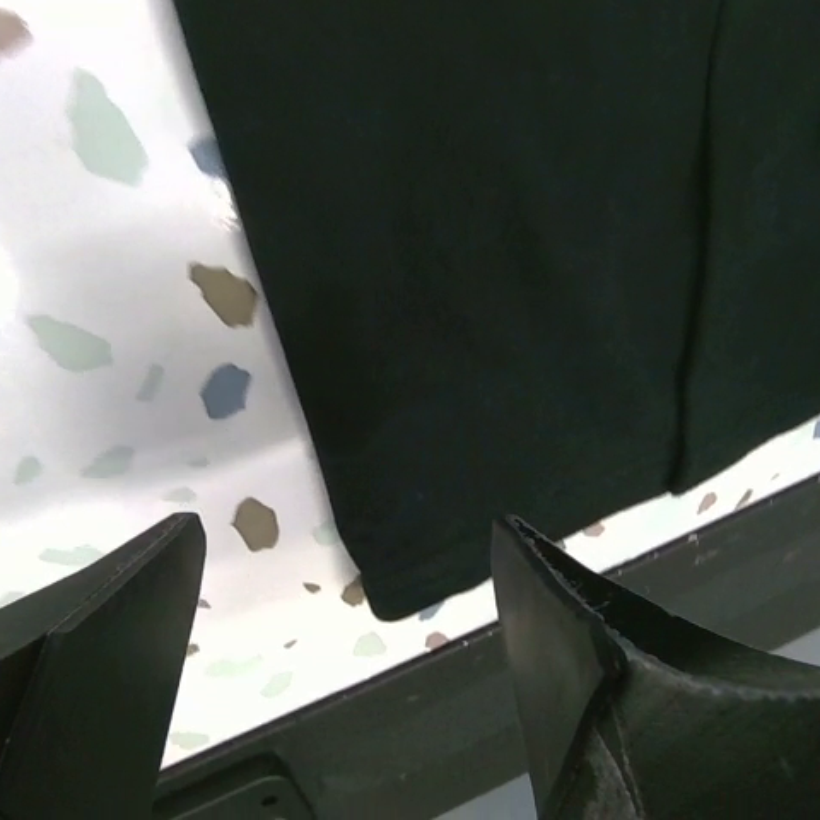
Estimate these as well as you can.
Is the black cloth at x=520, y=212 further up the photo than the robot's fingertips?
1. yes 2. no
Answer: 1
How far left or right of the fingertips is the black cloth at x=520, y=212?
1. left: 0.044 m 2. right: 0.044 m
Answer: 2
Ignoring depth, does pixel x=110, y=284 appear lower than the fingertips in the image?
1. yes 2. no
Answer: 2
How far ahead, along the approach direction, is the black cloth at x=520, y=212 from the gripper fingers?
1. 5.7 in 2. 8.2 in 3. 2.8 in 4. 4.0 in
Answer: 3
